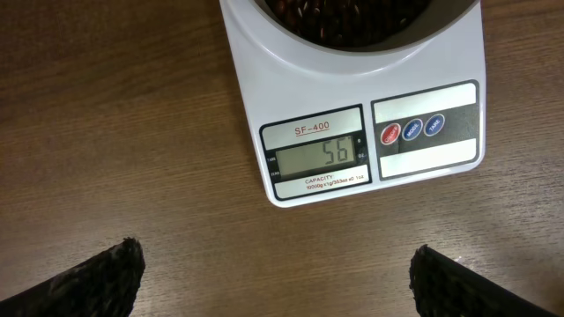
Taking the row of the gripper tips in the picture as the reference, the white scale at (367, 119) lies above it.
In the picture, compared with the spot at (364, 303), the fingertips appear higher.
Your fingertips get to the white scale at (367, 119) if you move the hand 55 mm right, 14 mm up and 108 mm forward.
